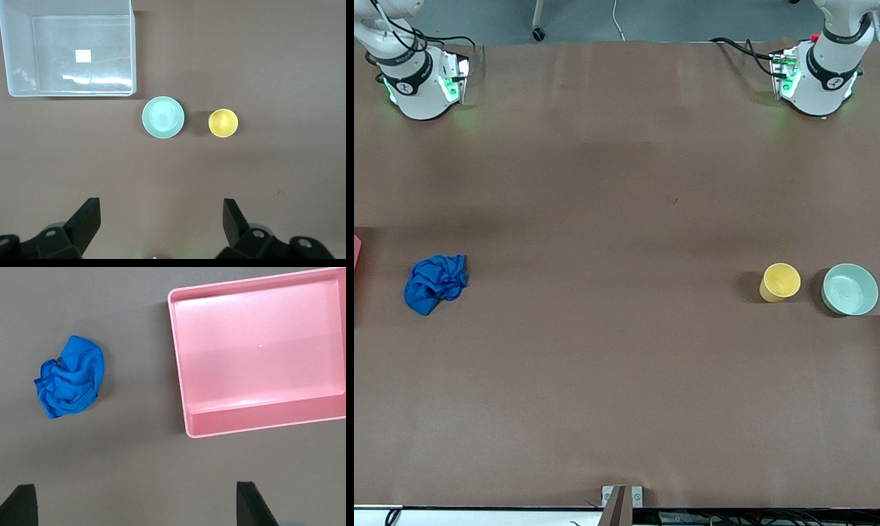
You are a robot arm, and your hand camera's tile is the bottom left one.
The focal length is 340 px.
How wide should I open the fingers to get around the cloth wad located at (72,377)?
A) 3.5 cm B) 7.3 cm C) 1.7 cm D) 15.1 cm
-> D) 15.1 cm
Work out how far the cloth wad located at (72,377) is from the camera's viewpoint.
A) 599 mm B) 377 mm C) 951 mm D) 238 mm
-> A) 599 mm
